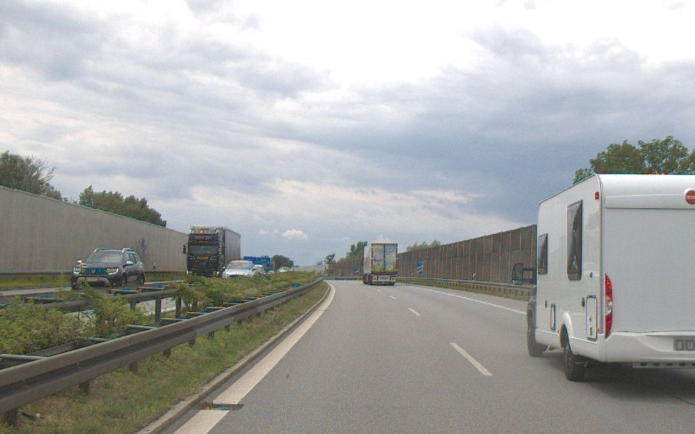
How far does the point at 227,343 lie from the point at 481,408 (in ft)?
21.2

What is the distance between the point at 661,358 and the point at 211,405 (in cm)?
492

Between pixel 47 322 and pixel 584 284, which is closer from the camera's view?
pixel 47 322

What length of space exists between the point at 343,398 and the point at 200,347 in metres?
4.88

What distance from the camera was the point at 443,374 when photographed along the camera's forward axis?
13931 mm

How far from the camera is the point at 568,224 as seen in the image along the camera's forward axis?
1397 cm

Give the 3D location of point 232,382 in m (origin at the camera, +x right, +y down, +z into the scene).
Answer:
(-1.49, 2.06, 12.91)

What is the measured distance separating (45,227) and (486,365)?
4397 cm

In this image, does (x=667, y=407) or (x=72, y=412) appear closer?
(x=72, y=412)

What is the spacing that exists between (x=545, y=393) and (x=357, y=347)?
23.1 ft

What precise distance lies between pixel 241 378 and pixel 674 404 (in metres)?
5.76

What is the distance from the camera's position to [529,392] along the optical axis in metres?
12.0

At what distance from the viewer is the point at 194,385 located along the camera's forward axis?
11517 mm

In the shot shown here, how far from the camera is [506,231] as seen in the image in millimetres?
71051

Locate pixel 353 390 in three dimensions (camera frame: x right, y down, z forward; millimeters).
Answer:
(68, 2040, 12134)

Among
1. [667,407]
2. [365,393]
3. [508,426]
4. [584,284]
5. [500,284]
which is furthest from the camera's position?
[500,284]

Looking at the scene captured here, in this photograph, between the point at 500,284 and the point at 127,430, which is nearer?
the point at 127,430

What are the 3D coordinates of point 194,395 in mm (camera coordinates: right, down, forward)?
(-1710, 1899, 11078)

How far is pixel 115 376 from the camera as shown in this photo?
11131 mm

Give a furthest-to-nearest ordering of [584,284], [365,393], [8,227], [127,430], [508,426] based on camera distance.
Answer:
1. [8,227]
2. [584,284]
3. [365,393]
4. [508,426]
5. [127,430]

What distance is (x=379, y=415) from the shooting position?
1013 centimetres

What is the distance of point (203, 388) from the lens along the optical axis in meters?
11.4

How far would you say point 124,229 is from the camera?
245 ft
